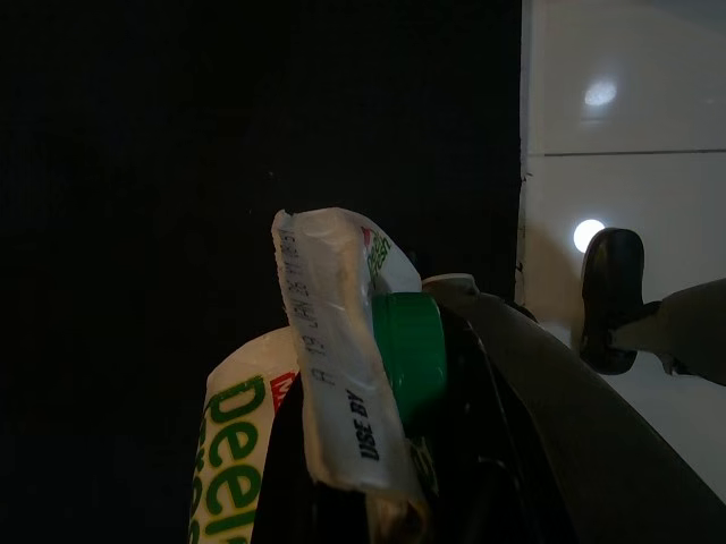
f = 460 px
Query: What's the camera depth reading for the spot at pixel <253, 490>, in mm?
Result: 122 mm
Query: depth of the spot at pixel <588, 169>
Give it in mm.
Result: 582 mm
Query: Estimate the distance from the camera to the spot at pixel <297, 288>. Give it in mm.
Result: 81 mm
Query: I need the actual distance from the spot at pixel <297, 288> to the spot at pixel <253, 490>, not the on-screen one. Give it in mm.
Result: 72 mm
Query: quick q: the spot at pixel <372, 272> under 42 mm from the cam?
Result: no
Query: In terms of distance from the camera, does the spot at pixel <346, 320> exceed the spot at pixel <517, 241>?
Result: no
